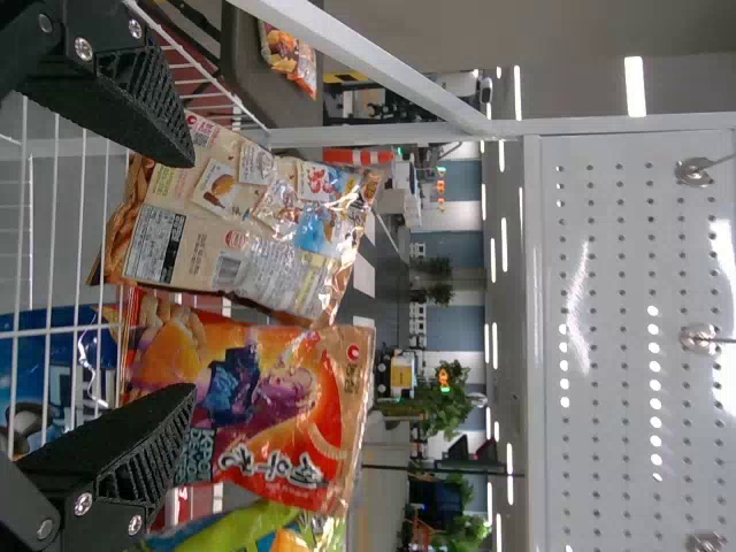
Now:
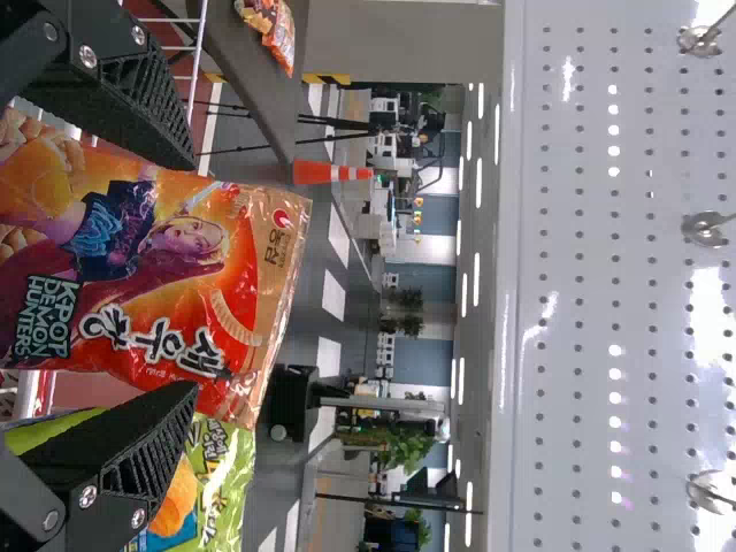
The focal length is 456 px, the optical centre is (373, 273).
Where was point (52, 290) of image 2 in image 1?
[196, 437]
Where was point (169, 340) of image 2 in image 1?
[281, 464]
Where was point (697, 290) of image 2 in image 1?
[694, 389]
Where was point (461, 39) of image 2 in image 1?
[476, 25]
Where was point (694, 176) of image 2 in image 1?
[690, 293]
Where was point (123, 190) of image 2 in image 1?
[236, 355]
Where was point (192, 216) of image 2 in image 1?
[287, 366]
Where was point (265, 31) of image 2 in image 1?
[290, 70]
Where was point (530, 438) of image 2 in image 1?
[560, 512]
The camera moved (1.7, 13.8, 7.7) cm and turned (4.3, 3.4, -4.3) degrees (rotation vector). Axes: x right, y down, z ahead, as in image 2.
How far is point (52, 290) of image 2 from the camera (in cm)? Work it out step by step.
In image 1: (196, 437)
Lens distortion: small
Without the rotation = (196, 437) rotated by (-4.3, -3.4, 4.3) degrees = (144, 466)
Disparity in y = 466 − 290 = 176 px
Pixels from centre = 466 − 273 = 193 px
Depth = (focal length × move down − pixels from centre × move ahead) / disparity = (456 × 13.8 − 193 × 7.7) / 176 = (6292.8 − 1486.1) / 176 = 4806.7 / 176 = 27.3 cm
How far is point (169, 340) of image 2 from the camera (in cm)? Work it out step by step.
In image 1: (281, 464)
Lens distortion: small
Without the rotation = (281, 464) rotated by (-4.3, -3.4, 4.3) degrees = (232, 500)
Disparity in y = 500 − 340 = 160 px
Pixels from centre = 500 − 273 = 227 px
Depth = (focal length × move down − pixels from centre × move ahead) / disparity = (456 × 13.8 − 227 × 7.7) / 160 = (6292.8 − 1747.9) / 160 = 4544.9 / 160 = 28.4 cm
